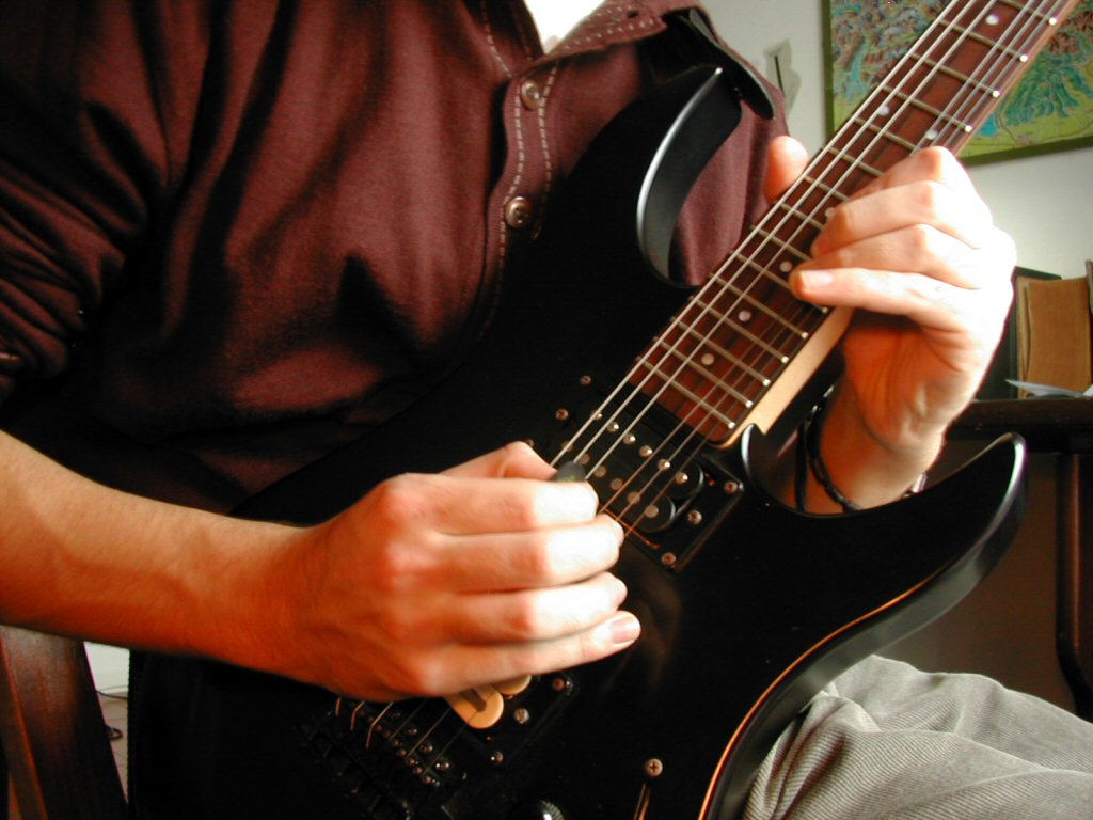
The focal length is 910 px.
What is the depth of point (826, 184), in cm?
39.9
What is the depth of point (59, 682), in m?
0.364
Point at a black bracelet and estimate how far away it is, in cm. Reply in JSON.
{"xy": [819, 460], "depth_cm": 44.1}
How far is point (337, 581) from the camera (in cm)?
30.7
